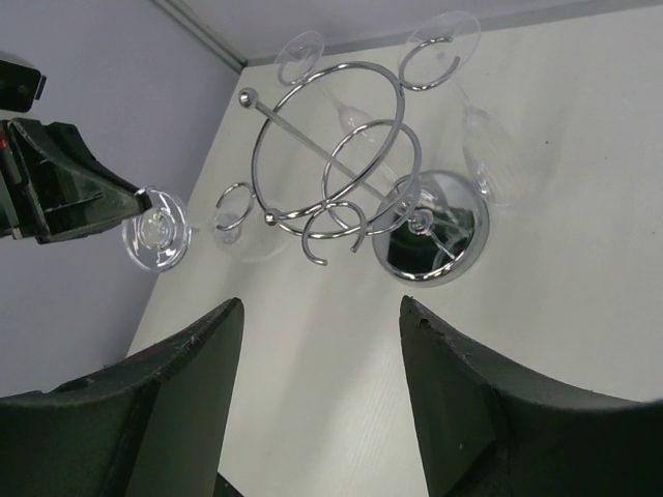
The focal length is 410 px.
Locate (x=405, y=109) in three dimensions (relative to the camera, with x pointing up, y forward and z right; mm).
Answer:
(207, 588, 108)

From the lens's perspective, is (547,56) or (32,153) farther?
(547,56)

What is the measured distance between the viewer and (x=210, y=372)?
105mm

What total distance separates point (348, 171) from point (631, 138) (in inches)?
11.57

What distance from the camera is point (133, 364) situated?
0.09 meters

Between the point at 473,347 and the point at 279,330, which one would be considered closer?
the point at 473,347

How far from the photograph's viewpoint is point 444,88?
55.8 cm

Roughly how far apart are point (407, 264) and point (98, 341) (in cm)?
68.5

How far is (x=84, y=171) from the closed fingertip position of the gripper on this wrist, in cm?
27.9

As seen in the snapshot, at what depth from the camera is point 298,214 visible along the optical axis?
0.951 ft

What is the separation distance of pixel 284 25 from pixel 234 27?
0.13m

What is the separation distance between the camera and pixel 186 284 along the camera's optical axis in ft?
2.52

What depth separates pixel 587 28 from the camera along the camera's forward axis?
1.529 ft

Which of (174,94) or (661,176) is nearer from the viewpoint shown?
(661,176)

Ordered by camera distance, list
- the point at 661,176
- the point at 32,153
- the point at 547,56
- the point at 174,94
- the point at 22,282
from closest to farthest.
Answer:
the point at 32,153, the point at 661,176, the point at 547,56, the point at 22,282, the point at 174,94

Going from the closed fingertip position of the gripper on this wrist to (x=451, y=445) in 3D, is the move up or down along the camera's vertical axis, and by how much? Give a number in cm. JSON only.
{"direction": "down", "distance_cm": 2.3}

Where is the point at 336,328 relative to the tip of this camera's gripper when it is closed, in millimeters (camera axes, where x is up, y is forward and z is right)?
(-82, 392, 10)

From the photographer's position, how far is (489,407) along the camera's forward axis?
68 mm

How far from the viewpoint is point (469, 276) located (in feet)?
1.50

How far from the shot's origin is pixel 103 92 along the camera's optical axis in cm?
74.6

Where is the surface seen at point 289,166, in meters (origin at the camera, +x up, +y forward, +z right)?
(0.147, 0.697, -0.072)

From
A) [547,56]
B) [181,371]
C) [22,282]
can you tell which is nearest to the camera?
[181,371]

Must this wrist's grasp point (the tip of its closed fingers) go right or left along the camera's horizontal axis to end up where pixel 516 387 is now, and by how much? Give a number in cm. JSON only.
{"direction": "right", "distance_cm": 3.7}

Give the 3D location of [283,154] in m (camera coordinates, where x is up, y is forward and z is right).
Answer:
(0.172, 0.718, -0.085)

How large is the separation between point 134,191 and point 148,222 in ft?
0.10

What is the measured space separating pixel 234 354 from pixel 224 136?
31.20 inches

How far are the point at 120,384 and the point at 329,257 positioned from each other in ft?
1.68
